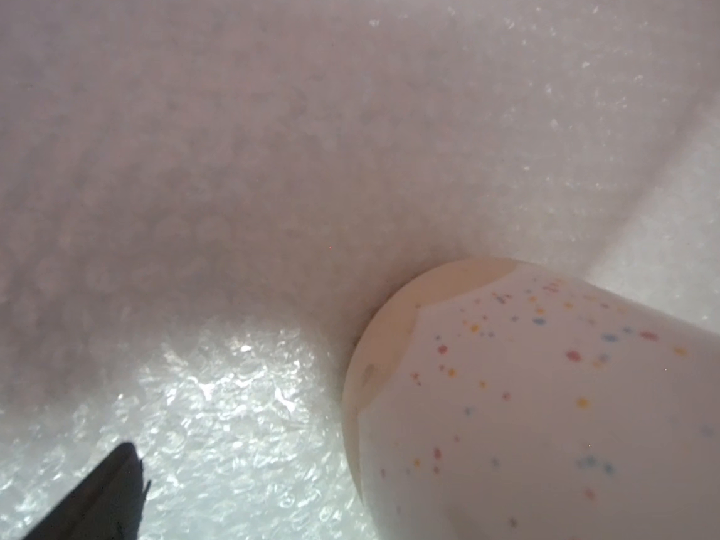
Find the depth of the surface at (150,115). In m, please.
That's 0.095 m.
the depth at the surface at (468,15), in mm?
The depth is 128 mm.
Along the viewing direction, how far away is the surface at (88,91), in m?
Estimated at 0.088 m.
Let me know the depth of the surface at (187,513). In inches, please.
5.1 in or so.
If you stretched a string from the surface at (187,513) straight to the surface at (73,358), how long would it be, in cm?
About 5.8 cm, straight-line.
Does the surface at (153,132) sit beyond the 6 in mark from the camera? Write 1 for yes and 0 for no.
0
